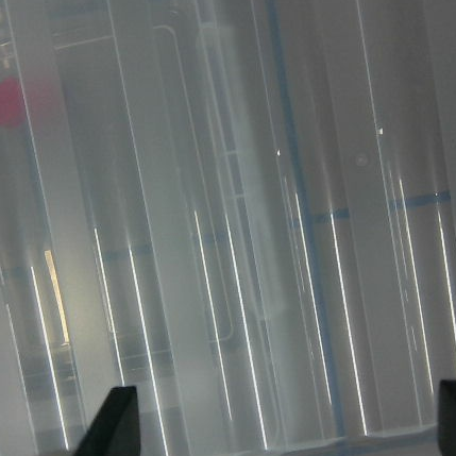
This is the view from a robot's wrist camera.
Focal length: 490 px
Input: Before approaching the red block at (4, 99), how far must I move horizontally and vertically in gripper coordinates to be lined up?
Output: Left 24.5 centimeters and up 13.3 centimeters
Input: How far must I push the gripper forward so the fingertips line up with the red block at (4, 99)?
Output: 32.6 centimeters
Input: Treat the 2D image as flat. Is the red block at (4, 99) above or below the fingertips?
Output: Above
